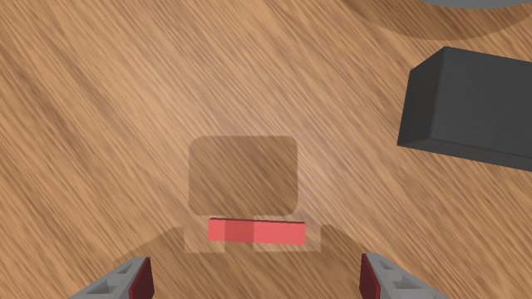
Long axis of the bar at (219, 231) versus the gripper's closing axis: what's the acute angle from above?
4 deg

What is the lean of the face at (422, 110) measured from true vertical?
0 deg

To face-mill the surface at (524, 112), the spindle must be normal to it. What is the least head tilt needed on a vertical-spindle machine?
0 deg

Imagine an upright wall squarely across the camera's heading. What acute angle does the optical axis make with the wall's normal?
86 deg

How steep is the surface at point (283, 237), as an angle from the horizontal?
0 deg

